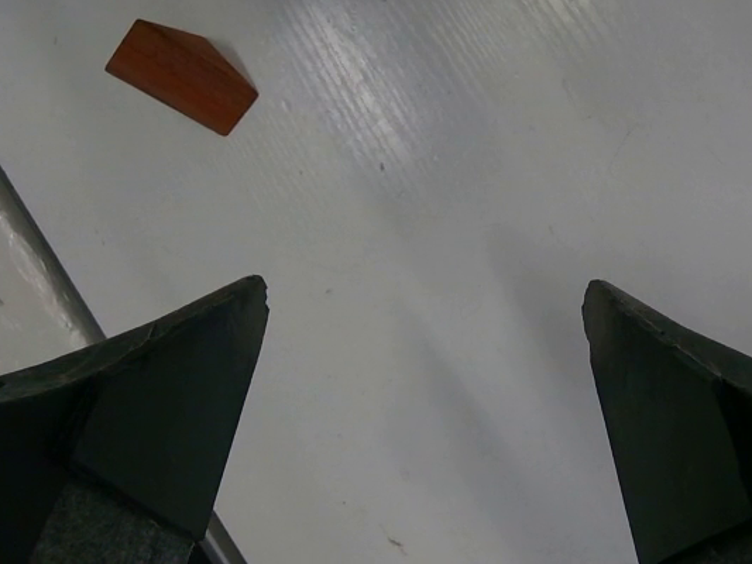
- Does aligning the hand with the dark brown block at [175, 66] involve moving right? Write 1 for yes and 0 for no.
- 0
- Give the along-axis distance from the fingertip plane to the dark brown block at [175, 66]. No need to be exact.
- 129 millimeters
